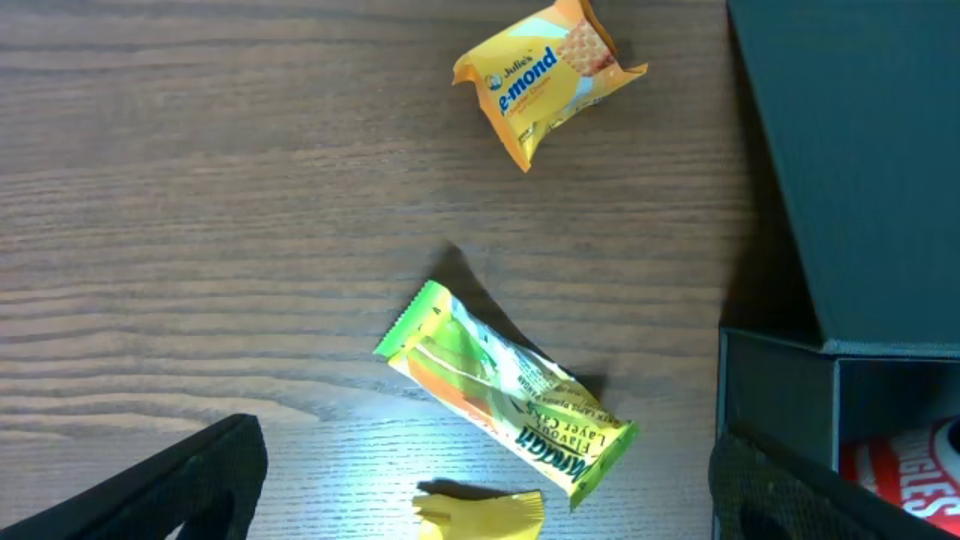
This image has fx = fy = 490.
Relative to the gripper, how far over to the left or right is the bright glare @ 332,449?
I'd say 7.8cm to the left.
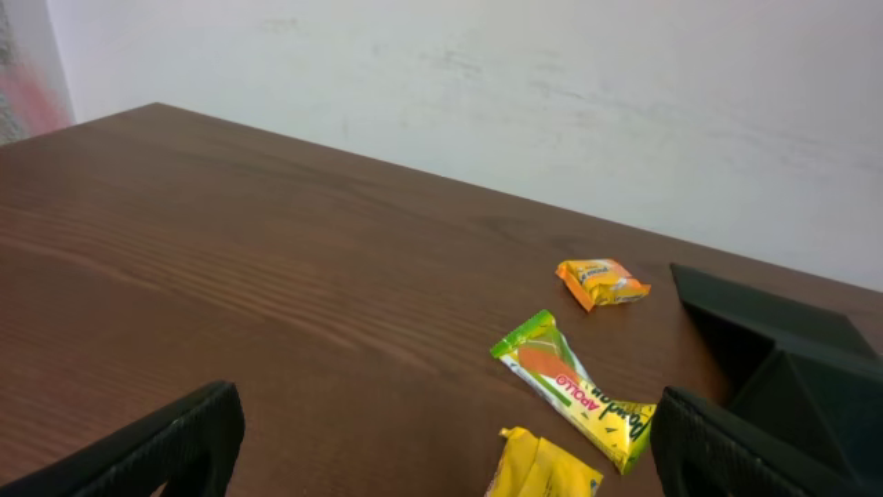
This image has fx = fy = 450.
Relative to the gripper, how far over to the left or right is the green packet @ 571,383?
I'd say 8.6cm to the right.
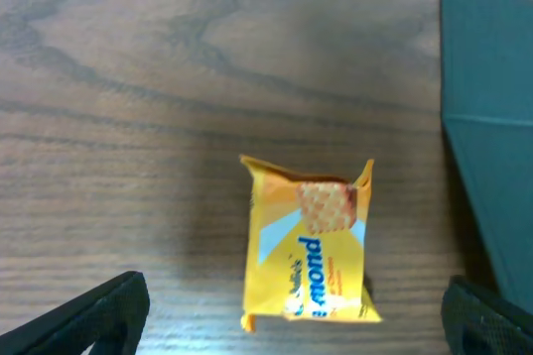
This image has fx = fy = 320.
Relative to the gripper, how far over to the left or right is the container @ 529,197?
I'd say 11.2cm to the right.
